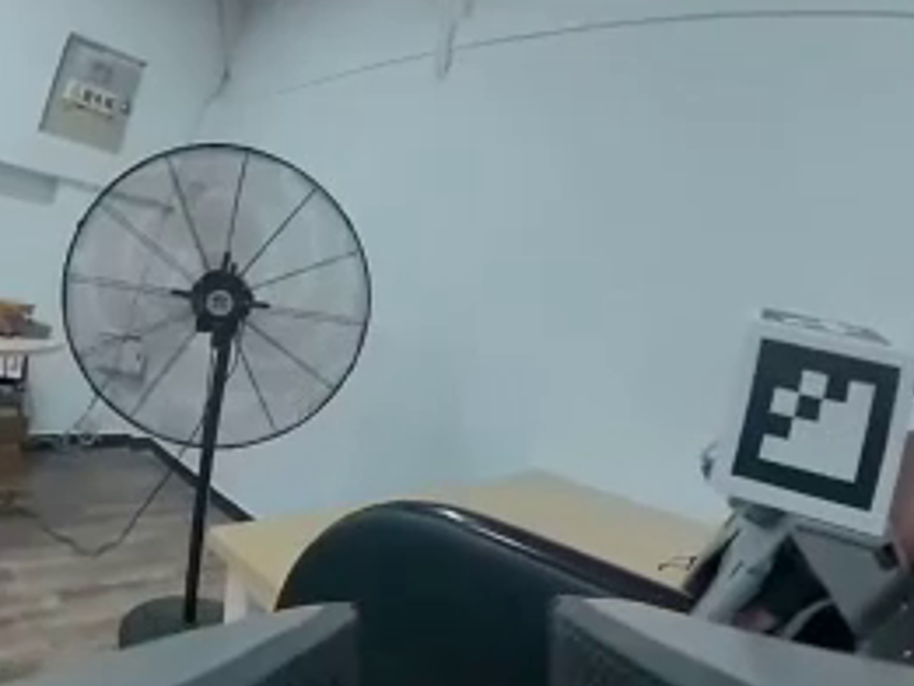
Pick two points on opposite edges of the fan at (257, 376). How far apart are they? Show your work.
Physical span: about 66.9 cm
Opposite edges: (107, 403), (356, 359)
Span in pixels = sqrt((356 - 107)^2 + (403 - 359)^2) = 253 px
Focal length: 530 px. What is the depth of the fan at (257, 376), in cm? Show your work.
Depth = focal length * physical span / span in pixels = 530 * 66.9 / 253 = 140.1 cm
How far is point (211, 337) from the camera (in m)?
1.325
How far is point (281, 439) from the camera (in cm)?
225.4
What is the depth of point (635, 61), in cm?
147.7
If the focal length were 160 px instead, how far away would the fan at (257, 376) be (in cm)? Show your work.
Depth = focal length * physical span / span in pixels = 160 * 66.9 / 253 = 42.3 cm
